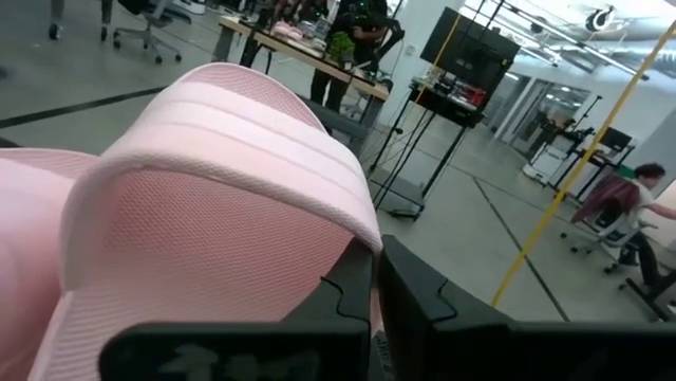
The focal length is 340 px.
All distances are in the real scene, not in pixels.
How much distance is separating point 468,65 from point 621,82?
11.972ft

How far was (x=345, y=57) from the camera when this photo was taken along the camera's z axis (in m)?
2.460

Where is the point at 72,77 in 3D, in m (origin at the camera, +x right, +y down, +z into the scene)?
(-1.904, -0.811, 2.387)

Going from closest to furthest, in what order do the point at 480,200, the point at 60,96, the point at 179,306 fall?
the point at 179,306 < the point at 60,96 < the point at 480,200

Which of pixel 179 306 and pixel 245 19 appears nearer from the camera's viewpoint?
pixel 179 306

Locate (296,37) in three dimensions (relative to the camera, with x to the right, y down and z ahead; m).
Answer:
(-0.317, -1.108, 2.434)

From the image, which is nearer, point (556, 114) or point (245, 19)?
point (245, 19)

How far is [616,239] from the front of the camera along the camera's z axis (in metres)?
3.549

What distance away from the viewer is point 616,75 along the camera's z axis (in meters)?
4.519

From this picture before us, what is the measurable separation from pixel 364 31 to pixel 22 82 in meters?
2.292

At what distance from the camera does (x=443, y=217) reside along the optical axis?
299.3 cm

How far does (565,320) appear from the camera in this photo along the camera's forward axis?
232.4 cm

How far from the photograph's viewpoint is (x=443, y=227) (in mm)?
2823

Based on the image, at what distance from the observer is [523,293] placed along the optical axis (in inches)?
93.91

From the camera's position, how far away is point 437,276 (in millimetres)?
76

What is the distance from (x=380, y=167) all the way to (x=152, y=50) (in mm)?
2637

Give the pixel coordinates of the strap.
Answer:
(227, 139)

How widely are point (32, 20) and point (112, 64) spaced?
0.801m
